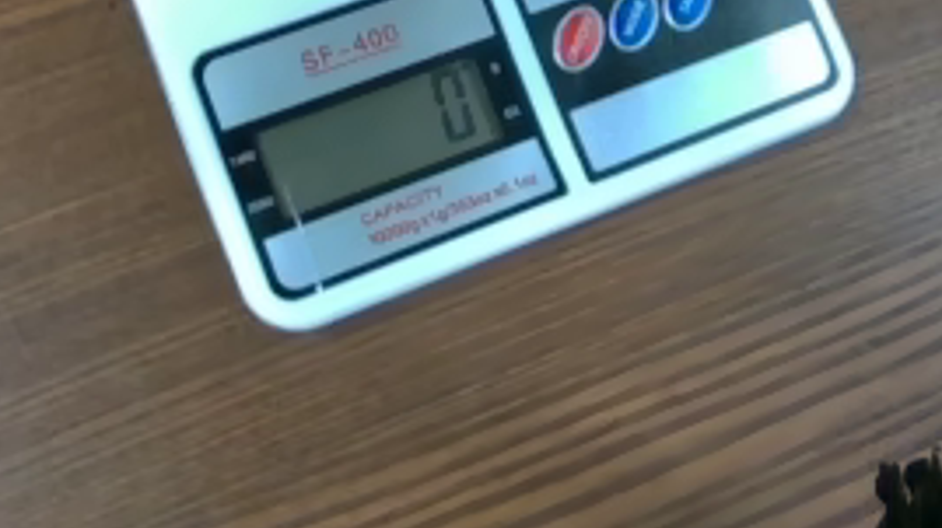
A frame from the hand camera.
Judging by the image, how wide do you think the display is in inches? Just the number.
0.8

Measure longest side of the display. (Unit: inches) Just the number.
2.0

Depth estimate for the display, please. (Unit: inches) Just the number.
9.8

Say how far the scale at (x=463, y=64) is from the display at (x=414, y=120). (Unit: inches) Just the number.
0.7

